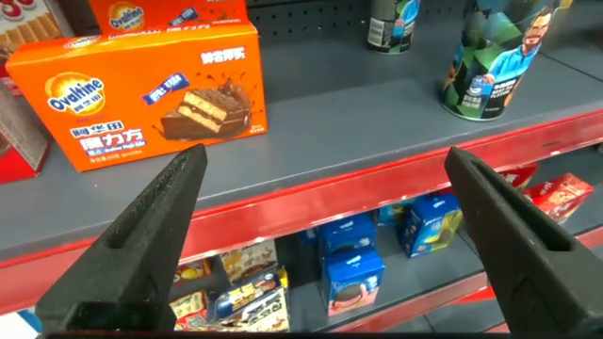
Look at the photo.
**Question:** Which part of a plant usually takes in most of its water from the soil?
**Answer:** The roots

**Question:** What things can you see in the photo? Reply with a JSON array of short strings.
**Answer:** ["orange boxes", "cans", "blue packs", "red packs", "snack packets", "shelves with red edges", "black gripper fingers"]

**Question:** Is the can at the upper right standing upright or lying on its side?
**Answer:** Standing upright

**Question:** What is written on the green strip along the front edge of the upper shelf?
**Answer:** The strip is red, and no writing is visible on it.

**Question:** How wide is the orange cake box at (141,94) from the gripper's point of view?
**Answer:** Roughly 10.3 centimetres

